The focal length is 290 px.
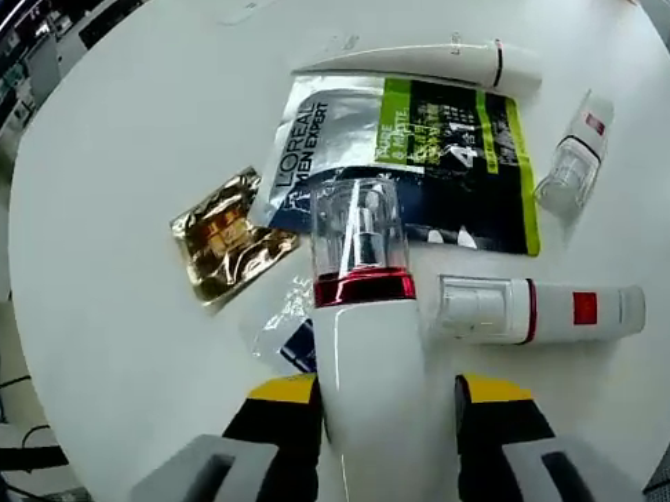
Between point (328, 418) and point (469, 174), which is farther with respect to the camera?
point (469, 174)

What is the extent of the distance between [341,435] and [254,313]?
0.249ft

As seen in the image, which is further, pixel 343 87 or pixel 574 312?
pixel 343 87

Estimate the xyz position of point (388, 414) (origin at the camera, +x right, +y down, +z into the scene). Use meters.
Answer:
(0.016, 0.055, 0.085)

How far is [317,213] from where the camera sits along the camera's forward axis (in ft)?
0.400

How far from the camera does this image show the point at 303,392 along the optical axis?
95 millimetres

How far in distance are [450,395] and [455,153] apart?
0.130 meters

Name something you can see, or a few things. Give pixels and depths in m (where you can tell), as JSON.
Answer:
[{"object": "white table", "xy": [128, 122]}, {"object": "bottles", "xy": [374, 371], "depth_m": 0.091}]

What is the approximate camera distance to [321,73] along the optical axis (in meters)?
0.189

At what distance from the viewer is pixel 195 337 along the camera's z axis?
0.144 meters

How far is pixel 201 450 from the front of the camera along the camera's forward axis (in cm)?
5.6

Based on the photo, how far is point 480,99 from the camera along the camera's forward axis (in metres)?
0.164

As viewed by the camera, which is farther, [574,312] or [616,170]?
[616,170]

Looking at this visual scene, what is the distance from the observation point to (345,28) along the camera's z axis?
215mm

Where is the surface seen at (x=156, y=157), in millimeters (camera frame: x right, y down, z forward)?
(-145, -71, 192)

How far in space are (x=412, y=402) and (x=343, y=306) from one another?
41 millimetres

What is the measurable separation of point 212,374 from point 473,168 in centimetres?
18.3

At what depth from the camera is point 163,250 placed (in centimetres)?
16.4
